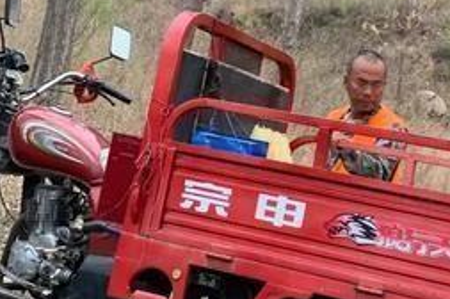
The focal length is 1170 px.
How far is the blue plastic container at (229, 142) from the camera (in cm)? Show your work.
Edge pixels: (191, 138), (267, 148)
Physical span ≈ 31.3 cm
Span in the image = √((267 − 191)² + (148 − 138)²) = 77 px
Distance from the camera = focal length × physical span / span in the image = 1170 × 31.3 / 77 = 475.6 cm
